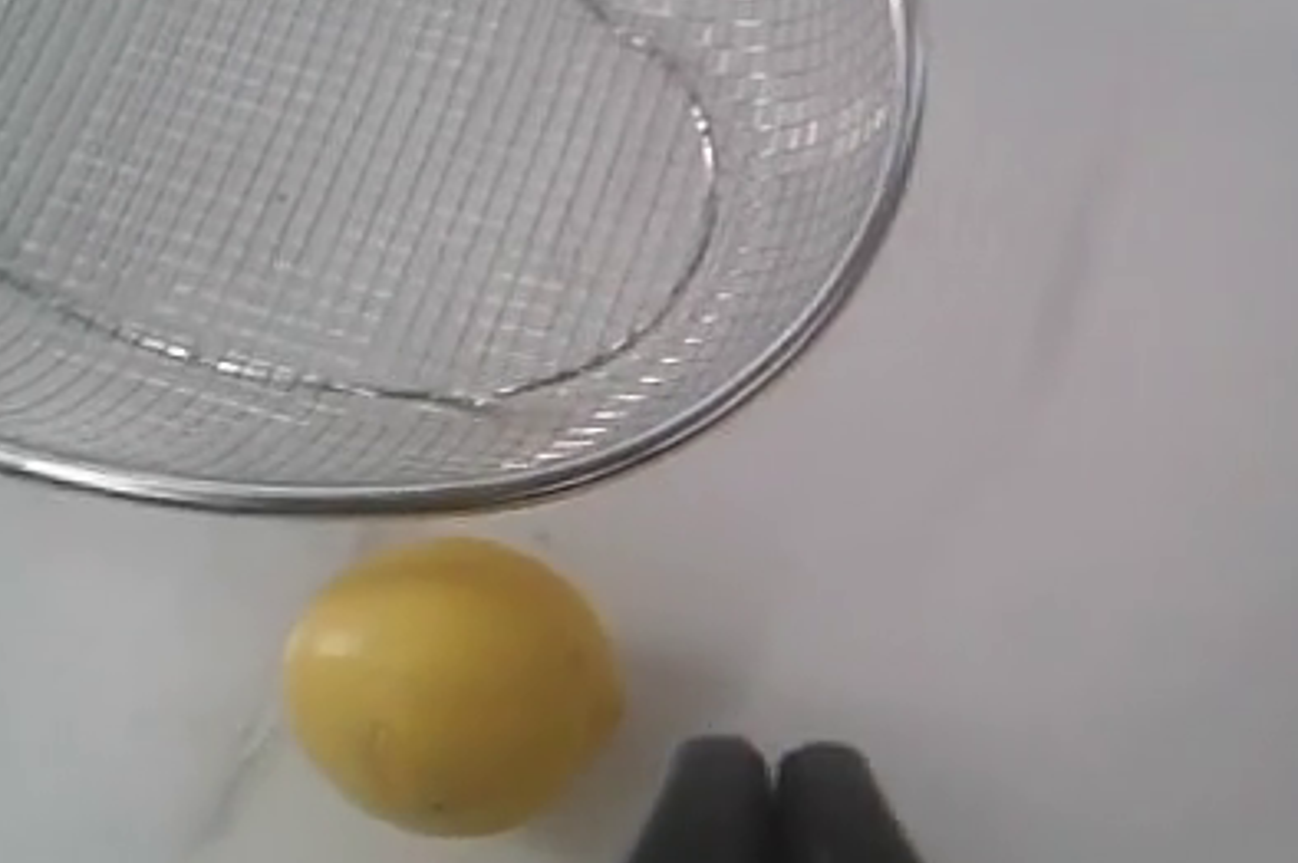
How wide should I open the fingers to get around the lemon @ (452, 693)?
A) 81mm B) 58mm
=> B)
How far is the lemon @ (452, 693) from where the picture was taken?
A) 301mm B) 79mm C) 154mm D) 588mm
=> A)
